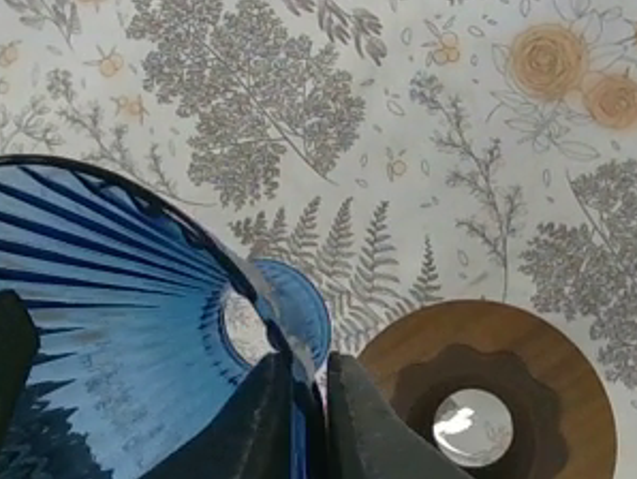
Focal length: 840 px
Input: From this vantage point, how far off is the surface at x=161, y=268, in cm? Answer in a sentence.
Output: Measured from the camera, the surface at x=161, y=268 is 17.8 cm away.
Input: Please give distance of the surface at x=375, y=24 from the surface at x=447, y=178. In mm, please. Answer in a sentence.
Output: The vector from the surface at x=375, y=24 to the surface at x=447, y=178 has a length of 93 mm.
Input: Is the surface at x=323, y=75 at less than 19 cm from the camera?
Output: no
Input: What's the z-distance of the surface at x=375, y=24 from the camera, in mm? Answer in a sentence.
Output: From the viewpoint of this photo, the surface at x=375, y=24 is 456 mm away.
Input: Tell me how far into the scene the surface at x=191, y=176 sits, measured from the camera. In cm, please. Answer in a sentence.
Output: Relative to the camera, the surface at x=191, y=176 sits at a depth of 47.7 cm.
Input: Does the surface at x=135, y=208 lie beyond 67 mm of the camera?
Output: yes
